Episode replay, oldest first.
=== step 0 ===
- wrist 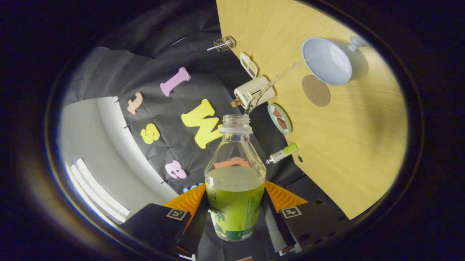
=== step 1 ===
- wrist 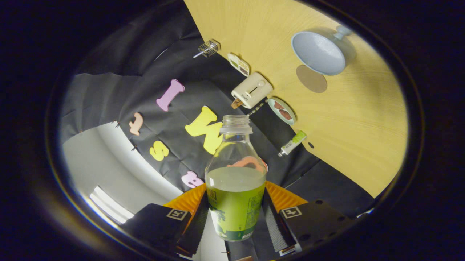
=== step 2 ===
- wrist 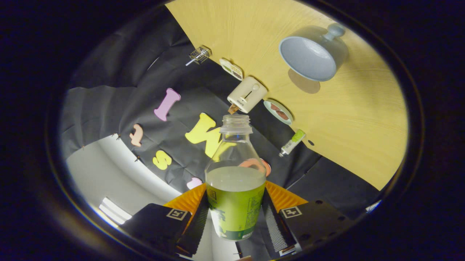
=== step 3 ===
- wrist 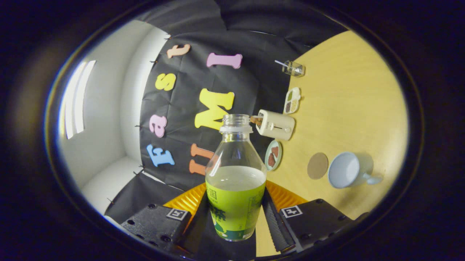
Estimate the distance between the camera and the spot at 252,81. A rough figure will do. approx. 0.79 metres
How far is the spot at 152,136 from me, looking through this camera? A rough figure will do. approx. 1.03 metres
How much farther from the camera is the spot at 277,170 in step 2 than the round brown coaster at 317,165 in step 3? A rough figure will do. 0.68 metres
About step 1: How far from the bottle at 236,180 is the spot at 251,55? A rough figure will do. approx. 0.55 metres
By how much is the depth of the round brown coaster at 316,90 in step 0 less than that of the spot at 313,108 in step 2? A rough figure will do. 0.12 metres
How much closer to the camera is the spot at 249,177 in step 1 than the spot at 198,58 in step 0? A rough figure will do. 0.62 metres
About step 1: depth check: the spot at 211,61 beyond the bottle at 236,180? yes
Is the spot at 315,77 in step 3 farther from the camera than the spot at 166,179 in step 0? no
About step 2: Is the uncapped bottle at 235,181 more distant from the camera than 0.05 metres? yes
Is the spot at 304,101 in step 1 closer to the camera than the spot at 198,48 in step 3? yes
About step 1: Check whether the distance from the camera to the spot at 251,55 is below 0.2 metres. no
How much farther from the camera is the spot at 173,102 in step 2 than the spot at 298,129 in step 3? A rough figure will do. 0.28 metres
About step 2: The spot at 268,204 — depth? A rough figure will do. approx. 0.09 metres
